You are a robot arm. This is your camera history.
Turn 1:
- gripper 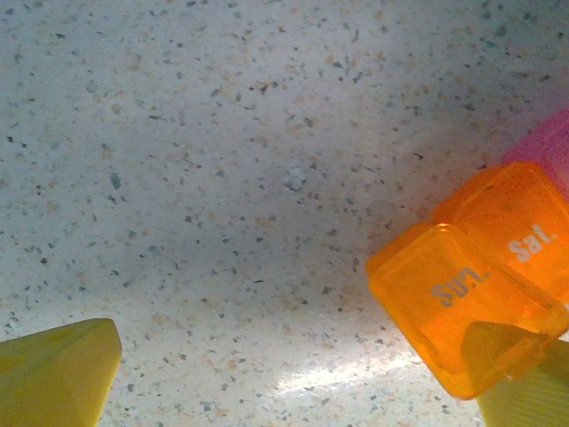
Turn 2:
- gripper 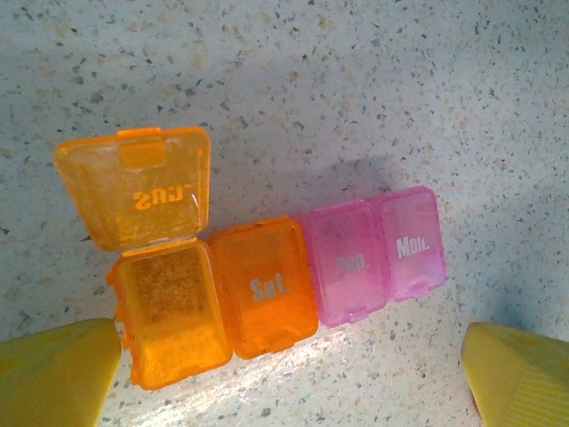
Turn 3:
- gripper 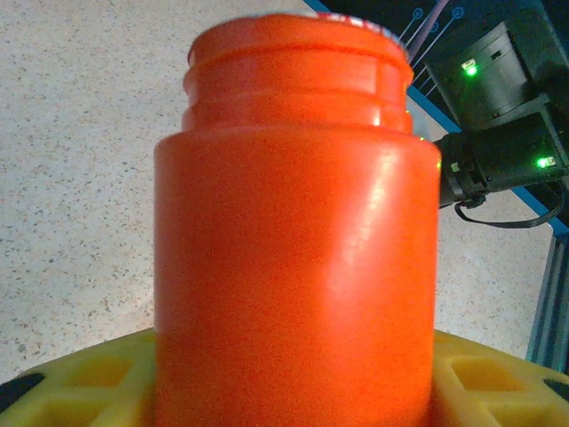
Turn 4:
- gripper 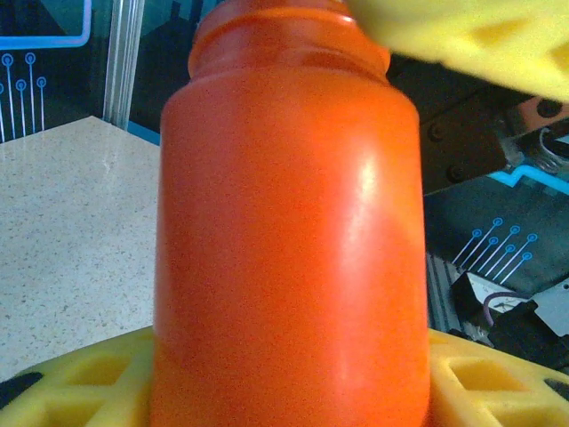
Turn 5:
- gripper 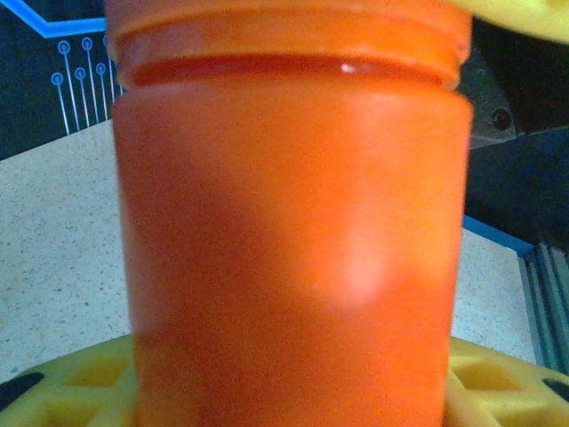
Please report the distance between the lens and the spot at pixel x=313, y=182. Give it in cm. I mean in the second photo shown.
13.7 centimetres

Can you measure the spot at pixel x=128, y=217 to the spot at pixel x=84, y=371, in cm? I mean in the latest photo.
3.5 centimetres

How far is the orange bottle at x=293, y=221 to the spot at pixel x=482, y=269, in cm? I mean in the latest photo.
55.5 centimetres

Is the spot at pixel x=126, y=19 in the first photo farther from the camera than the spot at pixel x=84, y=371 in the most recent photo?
yes

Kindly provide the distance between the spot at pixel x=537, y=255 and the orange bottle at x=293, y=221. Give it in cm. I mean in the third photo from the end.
61.8 centimetres

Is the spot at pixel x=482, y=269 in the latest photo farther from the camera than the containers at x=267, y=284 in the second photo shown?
yes

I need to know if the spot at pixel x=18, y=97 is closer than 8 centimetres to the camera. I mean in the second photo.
no

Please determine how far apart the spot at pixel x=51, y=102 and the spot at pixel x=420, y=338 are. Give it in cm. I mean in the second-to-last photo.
71.6 centimetres

